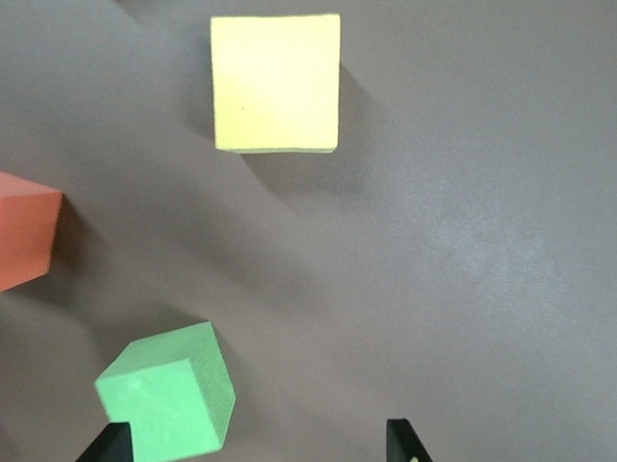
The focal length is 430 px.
### If this photo were cut into a left photo and a right photo, which one, left or right, would the green block seen at x=168, y=386 mostly be missing from? Answer in JSON.
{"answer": "right"}

### Would a line sliding down from the top of the photo reach the green block seen at x=168, y=386 before the yellow block seen at x=275, y=65? Answer in JSON.
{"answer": "no"}

### A robot computes the horizontal offset from the green block seen at x=168, y=386 to the yellow block seen at x=275, y=65 in image pixels, with x increasing rightward. Is that offset positive or negative? Answer in JSON.
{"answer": "positive"}

### If you crop this photo from the top edge downward, is the yellow block seen at x=275, y=65 the last of the two to be cut away, compared with the green block seen at x=168, y=386? Answer in JSON.
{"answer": "no"}

